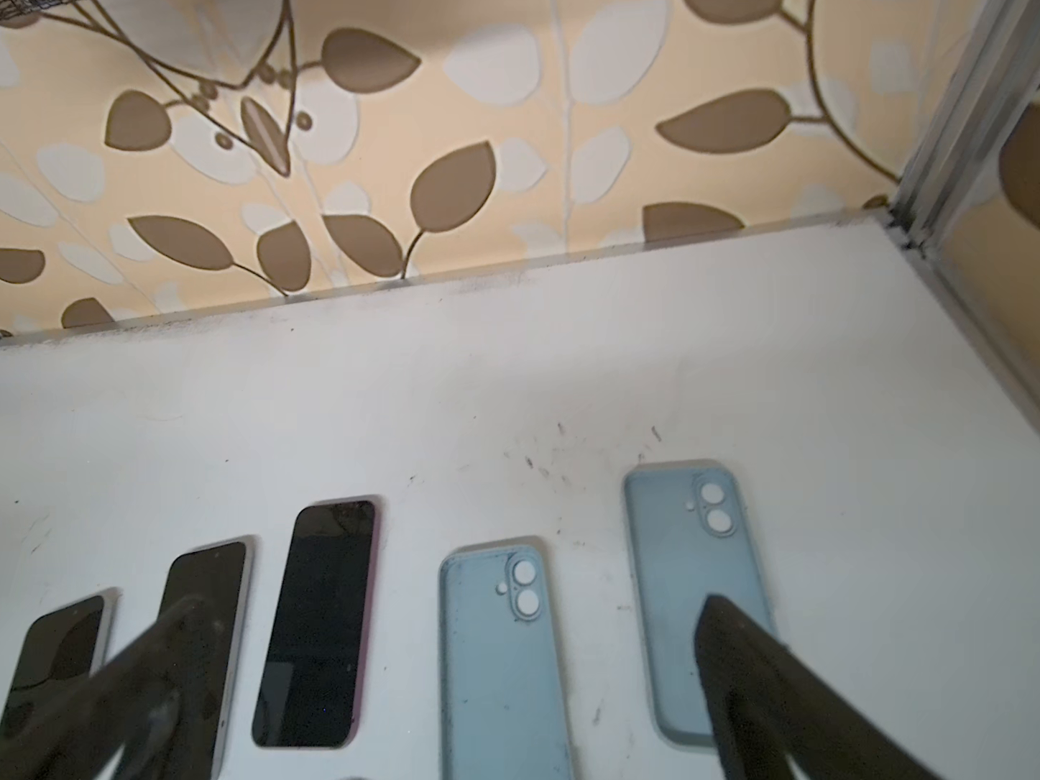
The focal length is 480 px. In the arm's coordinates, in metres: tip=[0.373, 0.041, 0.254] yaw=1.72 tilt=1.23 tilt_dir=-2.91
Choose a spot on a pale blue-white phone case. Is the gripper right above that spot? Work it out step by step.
Pale blue-white phone case: pixel (504, 731)
Spot straight below the gripper: (548, 759)
Error right in the picture ≈ -0.023 m
Error up in the picture ≈ 0.013 m
Picture right, in the arm's axes = (cos(yaw), sin(yaw)) = (cos(1.72), sin(1.72)) = (-0.149, 0.989)
Picture up, in the arm's axes = (-sin(yaw), cos(yaw)) = (-0.989, -0.149)
Move = error right · picture right + error up · picture up = -0.023 · (-0.149, 0.989) + 0.013 · (-0.989, -0.149) = (-0.009, -0.025) m
New position = tip + move = (0.373, 0.041) + (-0.009, -0.025) = (0.364, 0.016) m
Length of the move = √((-0.009)² + (-0.025)²) = 0.027 m
Lined up (within 0.02 m)? 0.027 ≥ 0.02, so no
